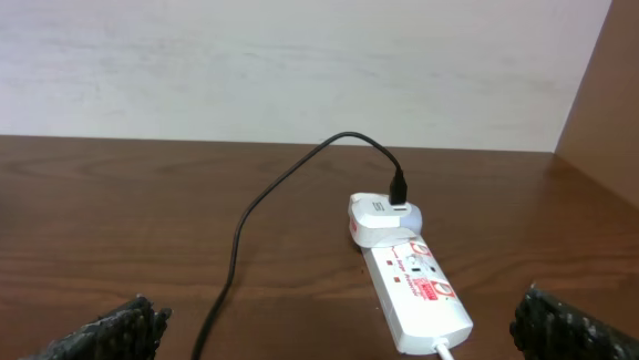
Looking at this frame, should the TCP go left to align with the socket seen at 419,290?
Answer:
No
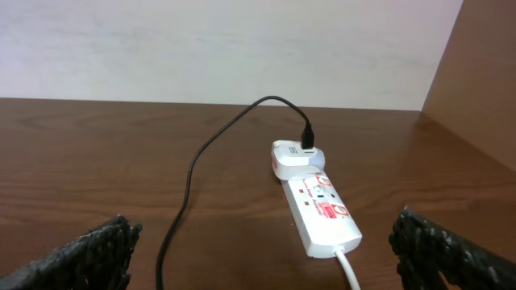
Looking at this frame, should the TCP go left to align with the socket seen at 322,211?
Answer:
No
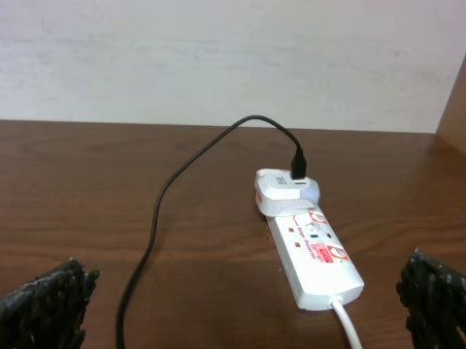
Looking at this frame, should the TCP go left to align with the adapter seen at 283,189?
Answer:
No
